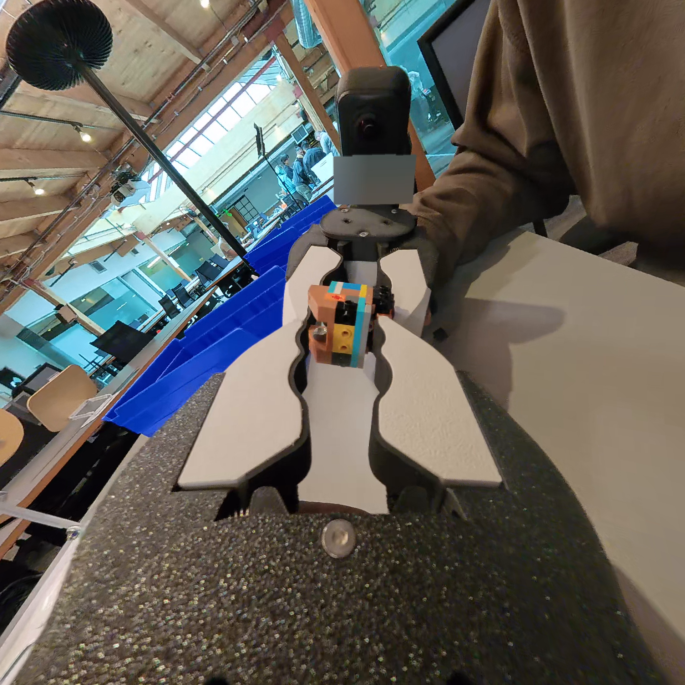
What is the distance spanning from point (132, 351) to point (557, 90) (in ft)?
11.103

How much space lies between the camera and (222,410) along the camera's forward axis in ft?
0.263

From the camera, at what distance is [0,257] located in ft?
16.277

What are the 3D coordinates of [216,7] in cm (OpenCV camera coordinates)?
(-173.6, -462.7, 396.7)

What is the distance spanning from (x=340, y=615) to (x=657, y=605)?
141 millimetres

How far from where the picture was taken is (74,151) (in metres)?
4.429

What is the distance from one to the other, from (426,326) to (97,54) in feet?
6.214

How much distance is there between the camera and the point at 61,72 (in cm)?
118.3

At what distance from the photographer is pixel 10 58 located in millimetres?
1042

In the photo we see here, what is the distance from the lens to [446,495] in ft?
0.203

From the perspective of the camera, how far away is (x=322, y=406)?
306 mm

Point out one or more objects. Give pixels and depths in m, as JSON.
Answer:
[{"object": "white table", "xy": [578, 352], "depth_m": 0.187}, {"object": "pole", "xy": [59, 45], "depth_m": 1.092}, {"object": "brown sleeve", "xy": [519, 185], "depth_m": 0.306}]

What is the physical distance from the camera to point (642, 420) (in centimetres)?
14.3

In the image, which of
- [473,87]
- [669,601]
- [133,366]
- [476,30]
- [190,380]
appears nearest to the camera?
[669,601]

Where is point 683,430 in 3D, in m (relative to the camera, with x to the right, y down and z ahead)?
(0.157, 0.041, 0.132)

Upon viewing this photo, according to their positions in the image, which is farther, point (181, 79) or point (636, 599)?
point (181, 79)

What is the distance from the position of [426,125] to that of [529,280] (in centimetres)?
532.6

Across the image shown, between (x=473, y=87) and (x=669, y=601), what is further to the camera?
(x=473, y=87)
